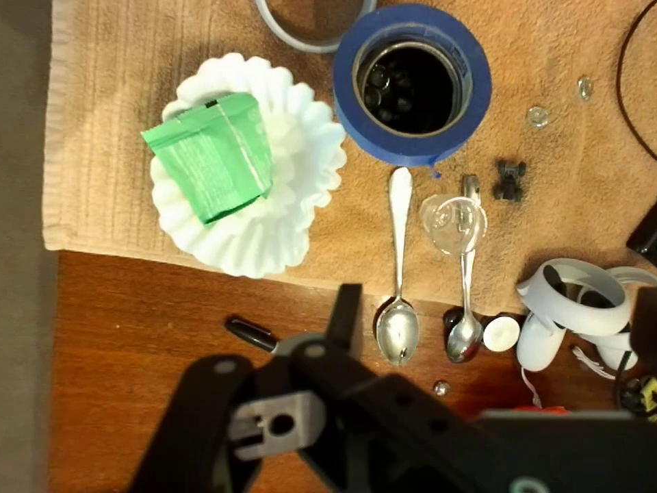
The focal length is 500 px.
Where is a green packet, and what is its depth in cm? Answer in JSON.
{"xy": [209, 144], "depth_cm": 37.3}
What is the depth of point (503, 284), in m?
0.503
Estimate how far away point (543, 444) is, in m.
0.088
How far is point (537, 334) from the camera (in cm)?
52.4
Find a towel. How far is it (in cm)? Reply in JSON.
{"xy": [131, 45], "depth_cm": 37.7}
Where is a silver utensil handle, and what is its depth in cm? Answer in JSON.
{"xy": [401, 177], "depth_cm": 45.4}
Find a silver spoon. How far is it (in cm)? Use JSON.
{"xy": [398, 319], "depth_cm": 49.9}
